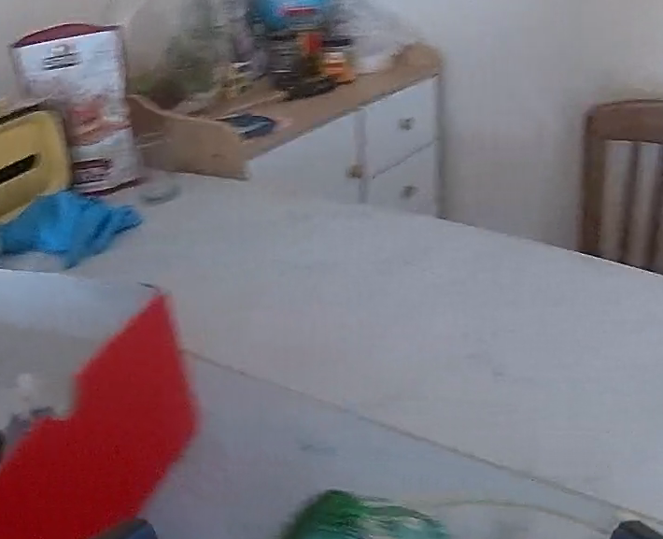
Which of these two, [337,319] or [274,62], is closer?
[337,319]

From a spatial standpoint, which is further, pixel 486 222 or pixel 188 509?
pixel 486 222

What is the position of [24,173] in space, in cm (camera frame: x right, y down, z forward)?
(-38.3, -12.9, 80.9)

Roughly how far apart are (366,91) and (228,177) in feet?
1.214

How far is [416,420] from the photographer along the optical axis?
45.6 cm

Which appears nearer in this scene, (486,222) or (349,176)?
(349,176)

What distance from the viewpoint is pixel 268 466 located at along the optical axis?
0.429 m

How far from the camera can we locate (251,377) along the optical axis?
515 millimetres

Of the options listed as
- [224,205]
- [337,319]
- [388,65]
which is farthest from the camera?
[388,65]

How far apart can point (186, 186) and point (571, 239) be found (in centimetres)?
79.5

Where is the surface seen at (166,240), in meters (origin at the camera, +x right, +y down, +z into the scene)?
(-0.180, -0.034, 0.751)

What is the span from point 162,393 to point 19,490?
131 millimetres

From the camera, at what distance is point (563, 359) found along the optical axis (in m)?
0.499

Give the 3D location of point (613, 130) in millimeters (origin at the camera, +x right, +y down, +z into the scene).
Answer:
(469, -246, 1095)

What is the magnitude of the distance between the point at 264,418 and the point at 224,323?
138 mm

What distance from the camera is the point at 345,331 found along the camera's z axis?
1.838ft

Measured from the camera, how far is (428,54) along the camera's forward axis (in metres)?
1.327

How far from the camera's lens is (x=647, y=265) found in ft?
3.907

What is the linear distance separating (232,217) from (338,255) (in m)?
0.169

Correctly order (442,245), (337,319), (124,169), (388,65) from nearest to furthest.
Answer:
(337,319), (442,245), (124,169), (388,65)

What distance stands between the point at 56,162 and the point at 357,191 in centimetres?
51.5

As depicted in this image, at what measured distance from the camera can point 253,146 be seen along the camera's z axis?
937 mm

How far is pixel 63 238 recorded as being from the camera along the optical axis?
0.737m
